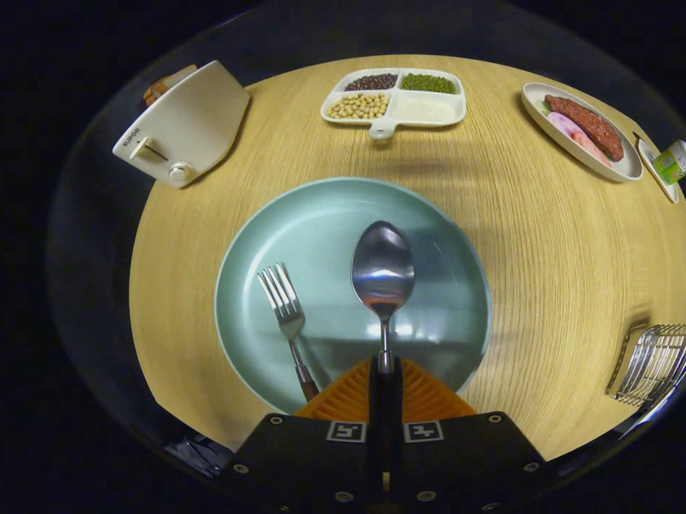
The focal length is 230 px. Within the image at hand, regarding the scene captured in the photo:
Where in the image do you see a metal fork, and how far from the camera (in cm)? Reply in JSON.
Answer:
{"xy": [286, 310], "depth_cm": 18.6}

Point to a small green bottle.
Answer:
[675,161]

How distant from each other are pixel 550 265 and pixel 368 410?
189mm

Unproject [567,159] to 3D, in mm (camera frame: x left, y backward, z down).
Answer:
(-243, -148, -137)

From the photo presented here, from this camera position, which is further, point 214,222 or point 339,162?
point 214,222

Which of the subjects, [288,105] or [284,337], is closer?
[284,337]

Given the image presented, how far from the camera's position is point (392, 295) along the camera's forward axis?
0.481 ft

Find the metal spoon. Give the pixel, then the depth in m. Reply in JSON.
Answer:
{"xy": [382, 268], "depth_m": 0.153}

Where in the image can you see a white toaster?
(184, 125)

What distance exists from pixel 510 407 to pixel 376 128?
325 millimetres

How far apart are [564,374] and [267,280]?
0.290 metres

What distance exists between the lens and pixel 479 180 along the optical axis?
177 millimetres

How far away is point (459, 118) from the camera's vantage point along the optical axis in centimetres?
17.8

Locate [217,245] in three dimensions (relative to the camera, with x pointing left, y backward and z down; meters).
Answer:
(0.146, -0.242, -0.017)

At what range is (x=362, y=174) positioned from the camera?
21.2 centimetres

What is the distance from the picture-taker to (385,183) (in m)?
0.161

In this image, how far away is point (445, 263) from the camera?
15.6cm

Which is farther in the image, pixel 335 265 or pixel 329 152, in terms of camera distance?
pixel 329 152

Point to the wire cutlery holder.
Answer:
(656,363)

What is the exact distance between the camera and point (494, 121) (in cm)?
18.6

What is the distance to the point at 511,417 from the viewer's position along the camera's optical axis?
115 mm

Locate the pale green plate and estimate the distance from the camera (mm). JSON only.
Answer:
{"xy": [438, 235], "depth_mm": 157}

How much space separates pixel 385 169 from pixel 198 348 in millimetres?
309
